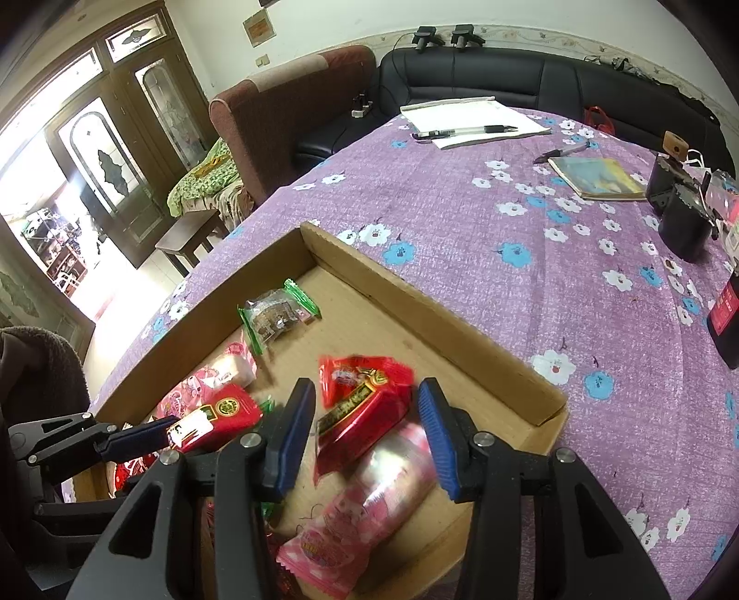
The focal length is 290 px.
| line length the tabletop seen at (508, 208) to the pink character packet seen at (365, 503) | 24 centimetres. |
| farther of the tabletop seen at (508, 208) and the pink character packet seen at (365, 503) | The tabletop. |
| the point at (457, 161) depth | 28 centimetres. |
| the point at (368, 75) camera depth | 119 centimetres. |
